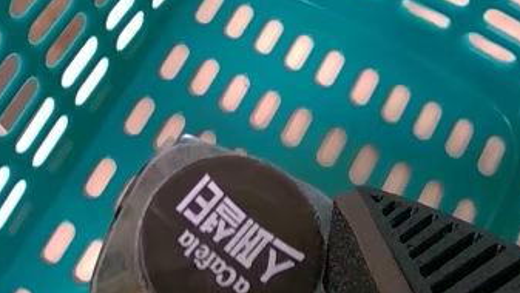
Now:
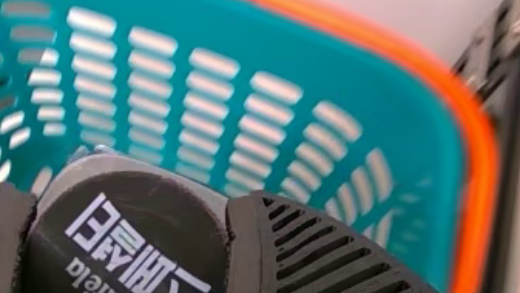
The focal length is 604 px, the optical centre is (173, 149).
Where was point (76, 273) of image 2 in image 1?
moved
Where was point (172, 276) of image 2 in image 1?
moved
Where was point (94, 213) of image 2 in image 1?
moved
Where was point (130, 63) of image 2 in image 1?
out of view
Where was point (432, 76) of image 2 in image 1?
out of view
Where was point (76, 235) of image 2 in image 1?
moved
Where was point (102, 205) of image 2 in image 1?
moved
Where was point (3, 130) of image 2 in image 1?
out of view
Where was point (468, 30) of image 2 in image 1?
out of view
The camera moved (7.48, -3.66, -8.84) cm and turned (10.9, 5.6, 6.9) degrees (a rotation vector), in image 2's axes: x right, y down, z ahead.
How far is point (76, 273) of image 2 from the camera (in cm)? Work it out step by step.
Same point in image 1: it moved, so can't triangulate
Estimated depth ≈ 10.6 cm
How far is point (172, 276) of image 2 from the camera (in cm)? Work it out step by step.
Same point in image 1: it moved, so can't triangulate
Estimated depth ≈ 10.6 cm
